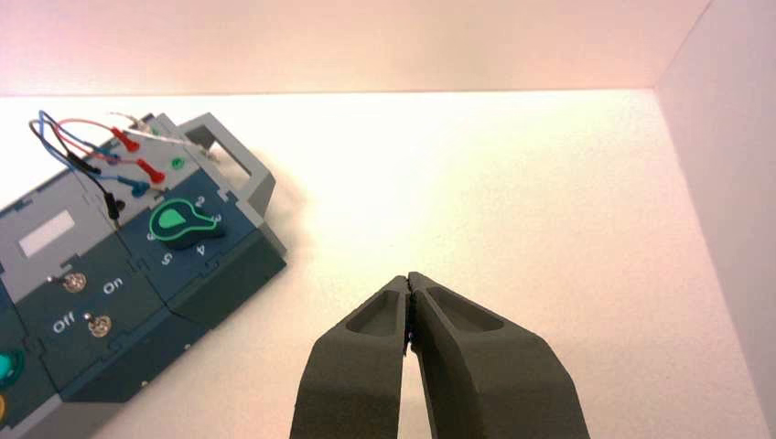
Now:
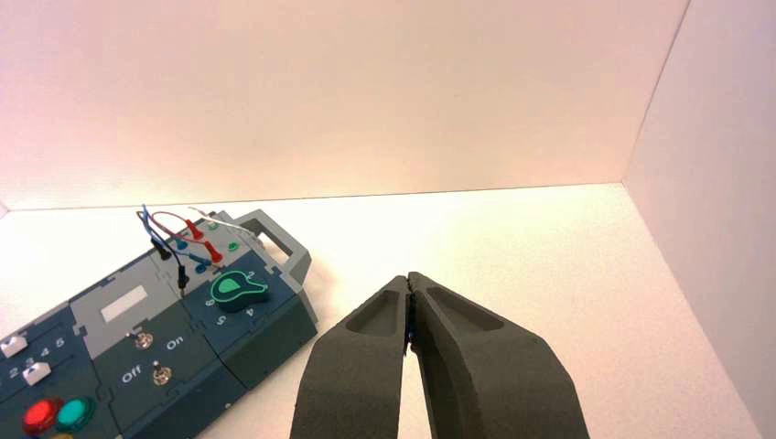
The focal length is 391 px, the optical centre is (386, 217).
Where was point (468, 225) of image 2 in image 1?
[465, 137]
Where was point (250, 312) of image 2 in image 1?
[201, 250]
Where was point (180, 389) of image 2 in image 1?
[123, 341]
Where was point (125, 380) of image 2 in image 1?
[57, 329]
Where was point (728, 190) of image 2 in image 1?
out of view
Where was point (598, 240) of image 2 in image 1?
[616, 163]
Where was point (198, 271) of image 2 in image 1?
[135, 194]
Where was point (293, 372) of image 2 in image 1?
[260, 308]
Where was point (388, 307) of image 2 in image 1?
on the gripper
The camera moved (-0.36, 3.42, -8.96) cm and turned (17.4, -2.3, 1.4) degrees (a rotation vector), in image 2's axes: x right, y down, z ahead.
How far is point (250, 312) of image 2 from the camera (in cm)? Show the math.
Same point in image 1: (201, 250)
Lens distortion: small
Without the rotation = (201, 250) rotated by (-17.4, 2.3, -1.4) degrees = (209, 380)
Shift in y = 380 - 312 = 68 px
Pixels from centre = 380 - 217 = 163 px
Depth = (focal length × move down - pixels from centre × move ahead) / shift = (391 × 3.42 - 163 × (-8.96)) / 68 = (1337.22 - (-1460.48)) / 68 = 2797.7 / 68 = 41.1 cm
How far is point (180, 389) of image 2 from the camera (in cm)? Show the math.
Same point in image 1: (123, 341)
Lens distortion: small
Without the rotation = (123, 341) rotated by (-17.4, 2.3, -1.4) degrees = (110, 492)
Shift in y = 492 - 389 = 103 px
Pixels from centre = 492 - 217 = 275 px
Depth = (focal length × move down - pixels from centre × move ahead) / shift = (391 × 3.42 - 275 × (-8.96)) / 103 = (1337.22 - (-2464)) / 103 = 3801.22 / 103 = 36.9 cm
